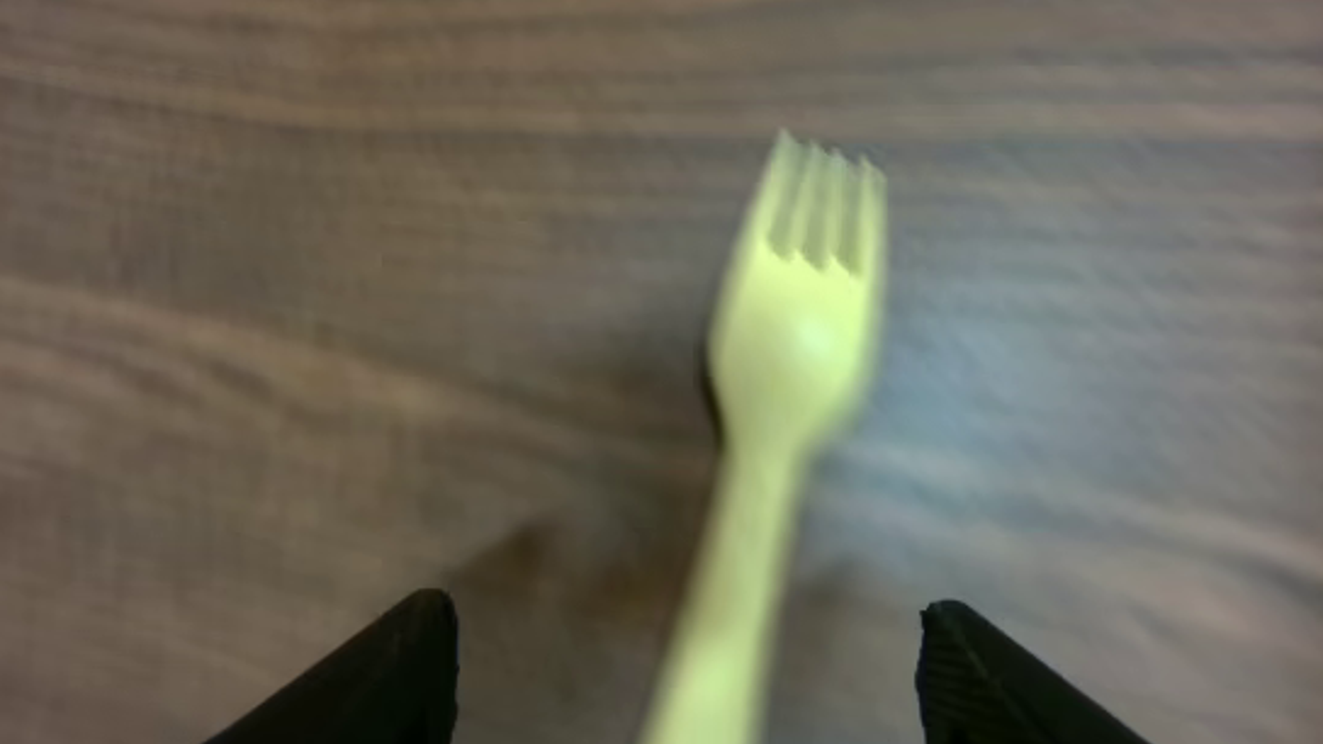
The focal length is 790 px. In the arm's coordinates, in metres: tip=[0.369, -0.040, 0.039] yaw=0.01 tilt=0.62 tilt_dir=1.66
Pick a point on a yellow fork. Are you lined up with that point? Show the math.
Yellow fork: at (794, 339)
Spot straight below the gripper: (705, 582)
Offset right in the picture ≈ 0.016 m
Offset up in the picture ≈ 0.043 m
Picture right, in the arm's axes = (cos(yaw), sin(yaw)) = (cos(0.01), sin(0.01)) = (1.000, 0.010)
Picture up, in the arm's axes = (-sin(yaw), cos(yaw)) = (-0.010, 1.000)
Move = offset right × picture right + offset up × picture up = 0.016 × (1.000, 0.010) + 0.043 × (-0.010, 1.000) = (0.016, 0.043) m
New position = tip + move = (0.369, -0.040) + (0.016, 0.043) = (0.385, 0.003) m
Distance to move = √(0.016² + 0.043²) = 0.046 m
Lined up (within 0.02 m)? 0.046 ≥ 0.02, so no
